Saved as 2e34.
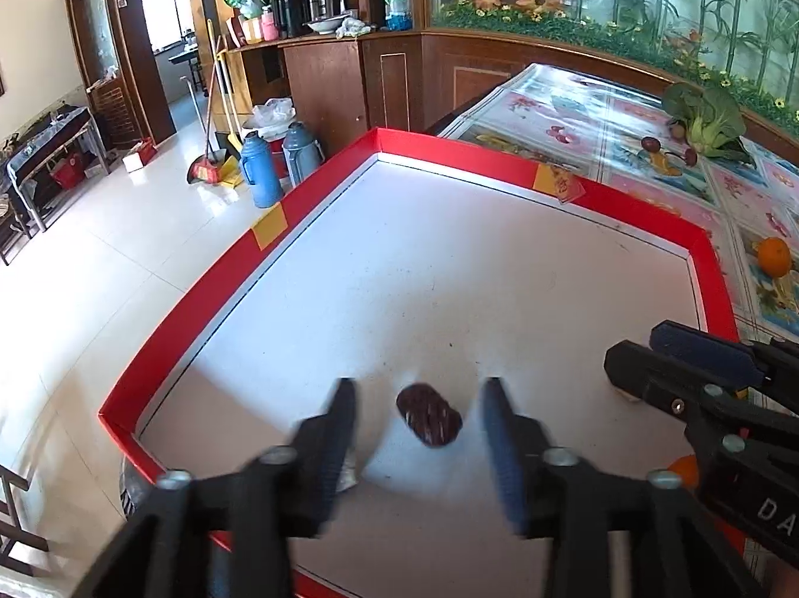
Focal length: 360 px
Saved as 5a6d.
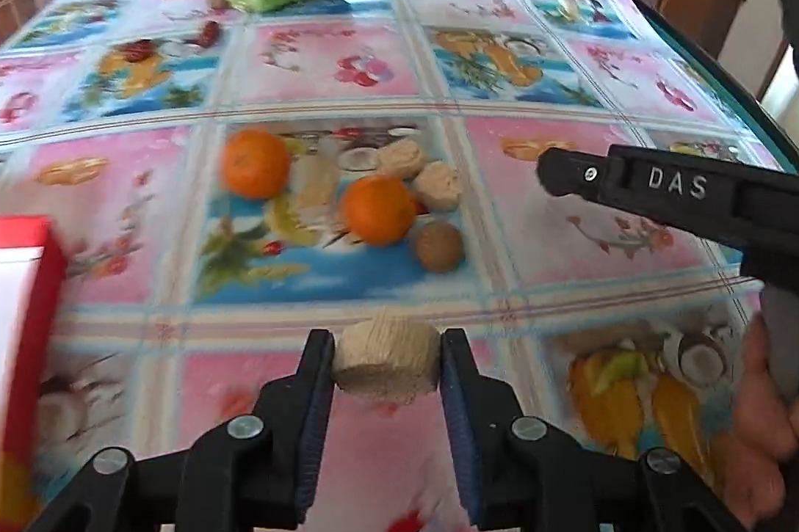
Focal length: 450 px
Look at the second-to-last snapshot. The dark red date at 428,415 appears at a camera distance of five inches.
